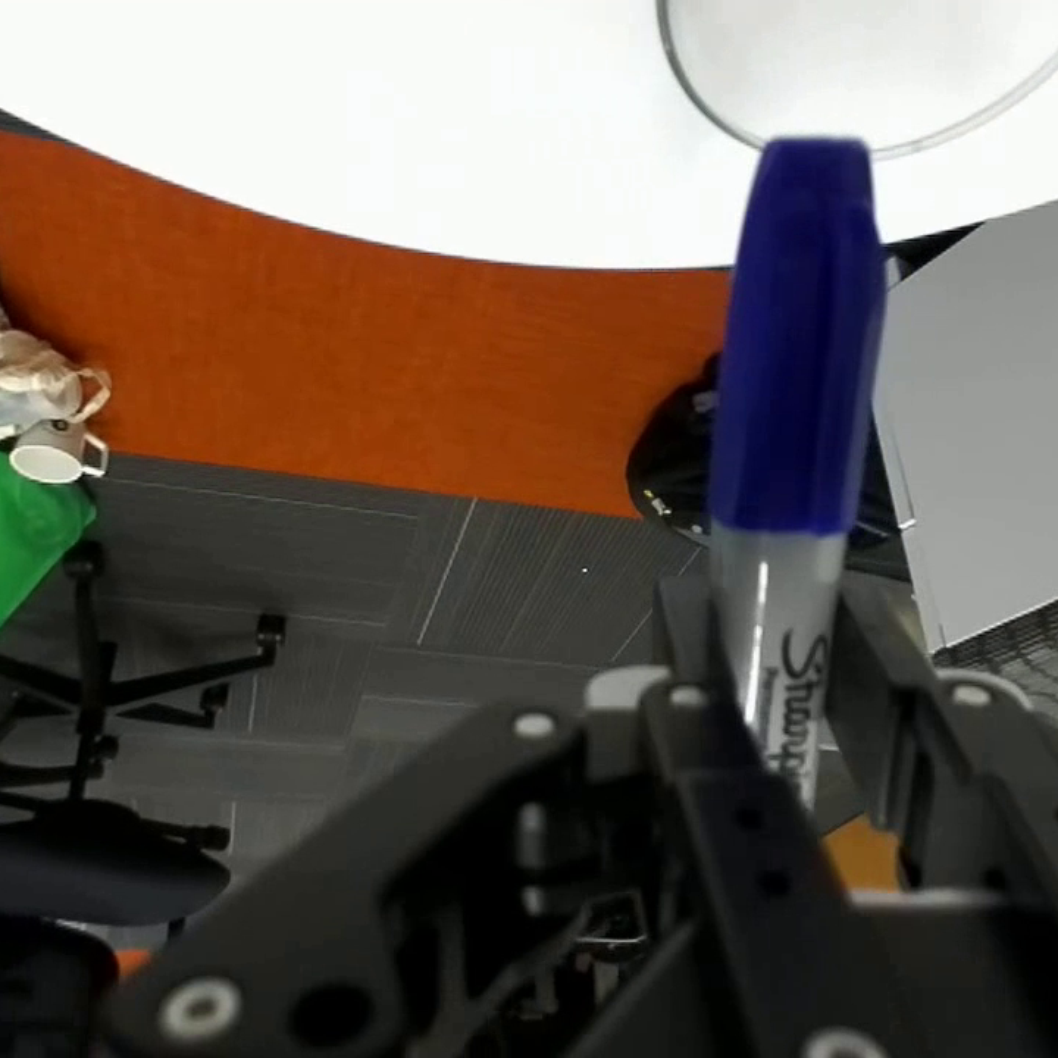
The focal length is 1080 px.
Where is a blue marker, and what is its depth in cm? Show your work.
Location: (772, 443)
Endpoints: (712, 459), (863, 478)
Size in pixels = sqrt((863 - 712)^2 + (478 - 459)^2) = 152 px
Real size: about 1.9 cm
Depth = focal length * real size / size in pixels = 1080 * 1.9 / 152 = 13.5 cm
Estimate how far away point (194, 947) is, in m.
0.088
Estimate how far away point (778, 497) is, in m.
0.136
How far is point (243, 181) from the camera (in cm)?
33.2
